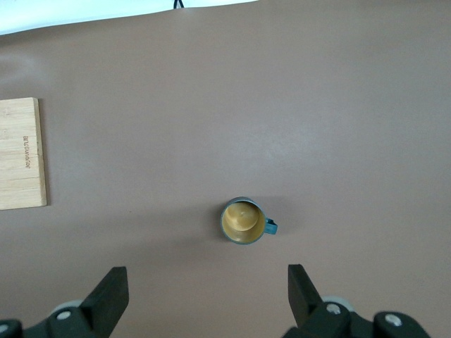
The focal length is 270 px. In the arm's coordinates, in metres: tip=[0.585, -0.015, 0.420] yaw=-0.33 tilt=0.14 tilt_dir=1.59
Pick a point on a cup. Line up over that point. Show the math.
Cup: pixel (243, 220)
Going straight down, the gripper lands at: (229, 202)
Error right in the image ≈ 0.028 m
Error up in the image ≈ -0.040 m
Image right, in the arm's axes = (cos(yaw), sin(yaw)) = (cos(-0.33), sin(-0.33)) = (0.946, -0.324)
Image up, in the arm's axes = (-sin(yaw), cos(yaw)) = (0.324, 0.946)
Move = error right * image right + error up * image up = 0.028 * (0.946, -0.324) + (-0.040) * (0.324, 0.946) = (0.014, -0.047) m
Target = tip + move = (0.585, -0.015) + (0.014, -0.047) = (0.599, -0.062) m
Length of the move = sqrt(0.014^2 + (-0.047)^2) = 0.049 m
Lined up before the move (within 0.02 m)? 0.049 >= 0.02, so no
